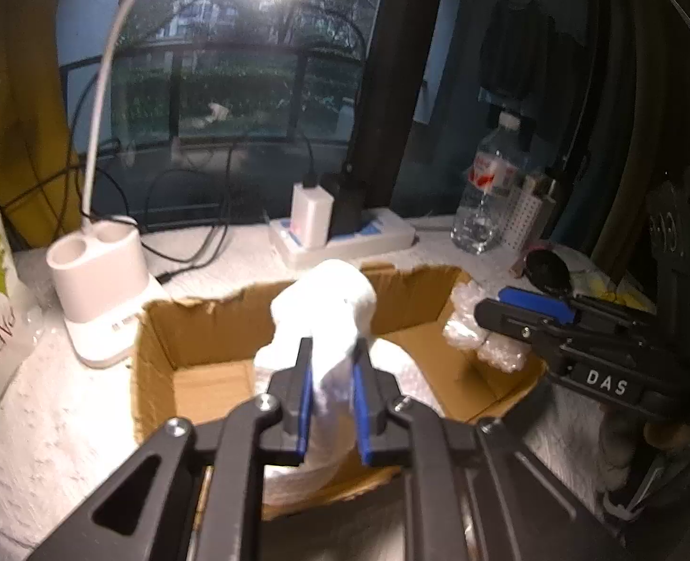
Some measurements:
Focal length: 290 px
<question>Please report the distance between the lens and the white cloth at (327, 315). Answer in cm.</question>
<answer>about 11 cm</answer>
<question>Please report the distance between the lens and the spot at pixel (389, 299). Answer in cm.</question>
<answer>about 23 cm</answer>
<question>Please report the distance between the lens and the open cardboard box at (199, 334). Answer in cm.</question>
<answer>about 17 cm</answer>
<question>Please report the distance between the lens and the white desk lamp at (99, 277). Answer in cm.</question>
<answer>about 17 cm</answer>
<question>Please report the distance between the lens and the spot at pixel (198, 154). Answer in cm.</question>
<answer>about 33 cm</answer>
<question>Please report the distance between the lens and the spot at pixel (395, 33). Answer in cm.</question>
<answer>about 31 cm</answer>
